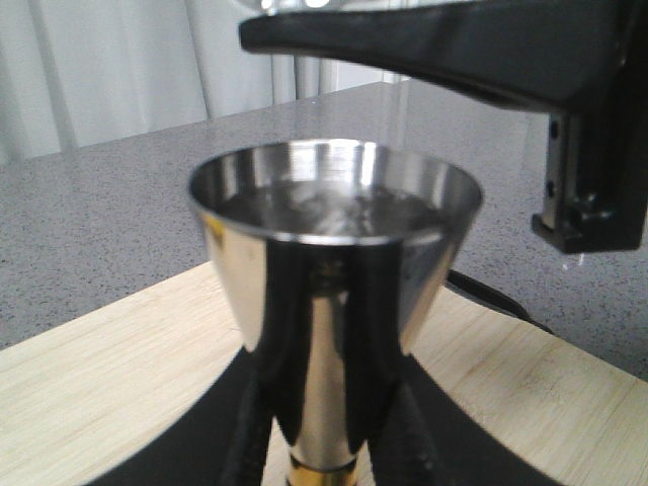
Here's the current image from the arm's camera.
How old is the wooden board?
Can't tell from the photo.
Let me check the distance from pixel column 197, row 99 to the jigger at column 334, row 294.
Just about 25.3 in.
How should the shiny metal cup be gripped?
Gently, keeping it upright.
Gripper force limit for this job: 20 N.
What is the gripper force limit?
The gripper force limit is 20 N.
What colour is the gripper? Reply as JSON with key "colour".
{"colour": "black"}
